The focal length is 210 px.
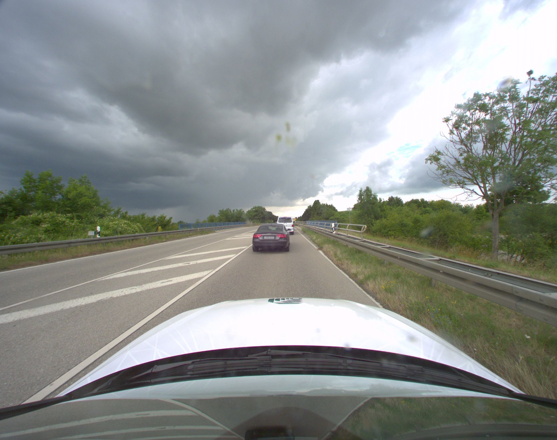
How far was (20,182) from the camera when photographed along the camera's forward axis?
13.6 m

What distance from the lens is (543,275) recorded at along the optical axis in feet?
16.7

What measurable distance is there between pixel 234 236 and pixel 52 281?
15169mm

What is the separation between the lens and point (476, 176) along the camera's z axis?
6992 mm

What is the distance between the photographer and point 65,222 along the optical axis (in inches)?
526

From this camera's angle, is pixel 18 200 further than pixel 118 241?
Yes

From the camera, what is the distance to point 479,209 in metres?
66.3

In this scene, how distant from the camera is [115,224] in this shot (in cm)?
1485

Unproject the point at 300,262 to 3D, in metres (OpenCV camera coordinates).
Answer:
(0.66, 1.56, 7.46)

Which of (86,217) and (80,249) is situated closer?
(80,249)

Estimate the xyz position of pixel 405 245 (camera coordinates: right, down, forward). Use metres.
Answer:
(6.32, 1.33, 10.73)

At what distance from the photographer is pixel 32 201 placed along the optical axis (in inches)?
556

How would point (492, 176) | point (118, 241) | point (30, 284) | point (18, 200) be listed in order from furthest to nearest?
point (18, 200) → point (118, 241) → point (492, 176) → point (30, 284)

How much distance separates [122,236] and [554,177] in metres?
18.9

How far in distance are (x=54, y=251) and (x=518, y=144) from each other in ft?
58.5

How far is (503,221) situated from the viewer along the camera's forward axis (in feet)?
27.6

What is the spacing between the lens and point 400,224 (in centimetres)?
1437

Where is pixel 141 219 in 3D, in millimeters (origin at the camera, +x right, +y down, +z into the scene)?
(-13625, 72, 20132)

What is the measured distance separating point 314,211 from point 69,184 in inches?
2069

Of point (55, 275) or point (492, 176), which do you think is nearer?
point (55, 275)

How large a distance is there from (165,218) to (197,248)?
14.3 m

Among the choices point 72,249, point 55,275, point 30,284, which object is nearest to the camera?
point 30,284

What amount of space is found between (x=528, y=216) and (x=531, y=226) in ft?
2.75
